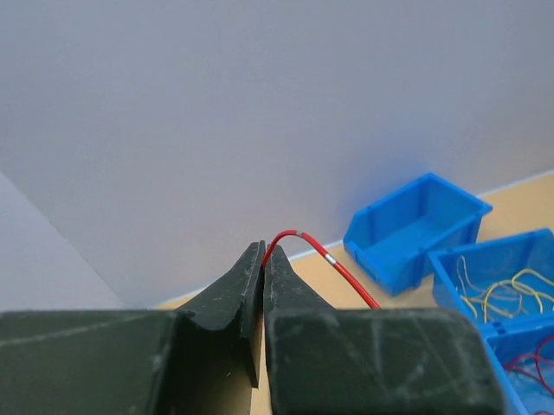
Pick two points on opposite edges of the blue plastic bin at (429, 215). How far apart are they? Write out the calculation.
True size ≈ 24.9 cm
Edge pixels: (363, 268), (462, 189)
Size in pixels = √((462 - 363)² + (268 - 189)²) = 127 px
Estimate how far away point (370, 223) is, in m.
0.70
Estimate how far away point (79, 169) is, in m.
0.52
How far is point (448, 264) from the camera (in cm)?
57.4
